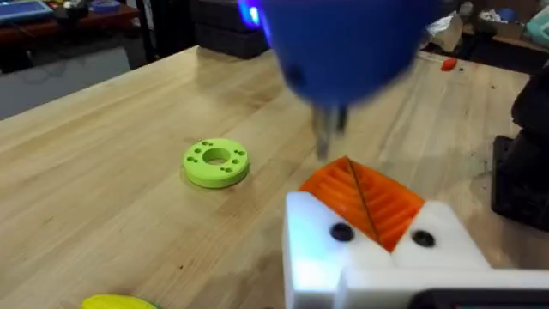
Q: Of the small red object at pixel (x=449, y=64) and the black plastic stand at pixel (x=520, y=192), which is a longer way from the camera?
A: small red object
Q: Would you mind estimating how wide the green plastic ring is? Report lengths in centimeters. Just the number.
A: 8.8
